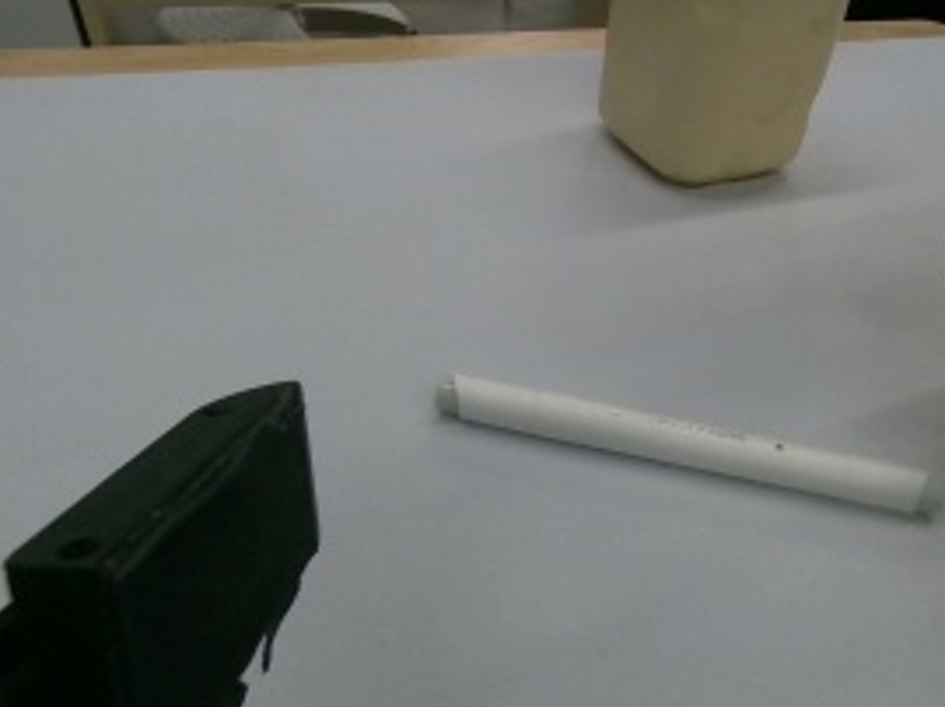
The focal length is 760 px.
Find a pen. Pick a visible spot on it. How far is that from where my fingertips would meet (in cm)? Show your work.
Where the fingertips would meet: at (642, 414), depth ≈ 11.4 cm
Pen: at (684, 446), depth ≈ 21.7 cm
Ahead = object depth − fingertip depth = 21.7 − 11.4 = 10.3 cm
Right of the fingertips ≈ 2.1 cm
Down from the fingertips ≈ 1.6 cm
Distance = √(ahead² + right² + down²) = √(10.3² + 2.1² + 1.6²) = 10.6 cm
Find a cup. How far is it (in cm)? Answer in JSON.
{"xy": [726, 50], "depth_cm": 30.1}
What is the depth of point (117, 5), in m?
1.222
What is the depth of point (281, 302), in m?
0.257
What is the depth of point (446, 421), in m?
0.225
